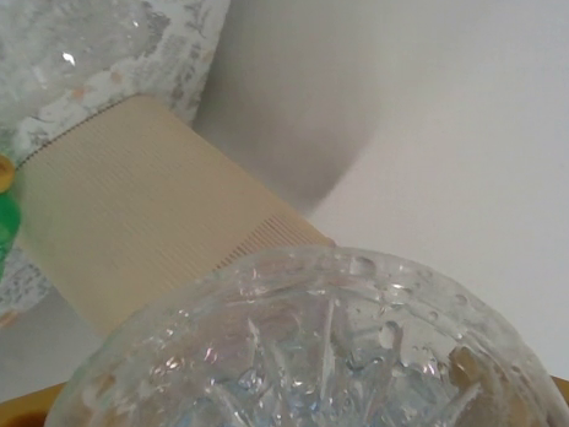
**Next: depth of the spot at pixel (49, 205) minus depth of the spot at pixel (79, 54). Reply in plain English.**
It's 8.4 centimetres deeper.

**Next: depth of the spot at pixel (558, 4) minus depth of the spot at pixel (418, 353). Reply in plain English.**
It's 32.2 centimetres deeper.

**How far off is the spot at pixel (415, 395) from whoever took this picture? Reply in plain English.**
The spot at pixel (415, 395) sits about 6.8 centimetres away.

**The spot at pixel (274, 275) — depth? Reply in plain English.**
7.6 centimetres from the camera.

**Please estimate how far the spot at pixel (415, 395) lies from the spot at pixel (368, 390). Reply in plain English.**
Looks like 0.7 centimetres.

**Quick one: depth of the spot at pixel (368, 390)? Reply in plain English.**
It's 6.9 centimetres away.

